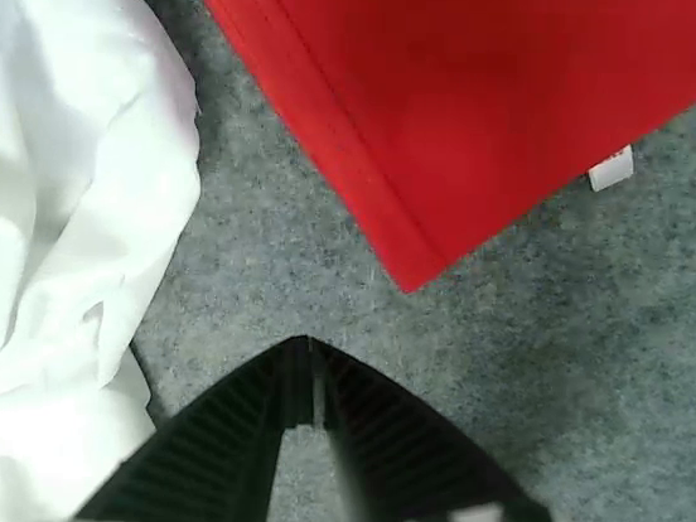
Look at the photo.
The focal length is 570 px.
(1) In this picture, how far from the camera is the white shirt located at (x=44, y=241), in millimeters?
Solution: 181 mm
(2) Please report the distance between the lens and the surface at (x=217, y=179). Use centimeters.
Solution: 20.4 cm
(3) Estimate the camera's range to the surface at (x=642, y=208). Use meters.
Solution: 0.211 m
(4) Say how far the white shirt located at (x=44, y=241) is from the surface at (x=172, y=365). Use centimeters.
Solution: 7.3 cm
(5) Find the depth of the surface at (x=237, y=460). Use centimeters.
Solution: 9.2 cm
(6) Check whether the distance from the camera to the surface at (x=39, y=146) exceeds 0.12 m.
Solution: yes
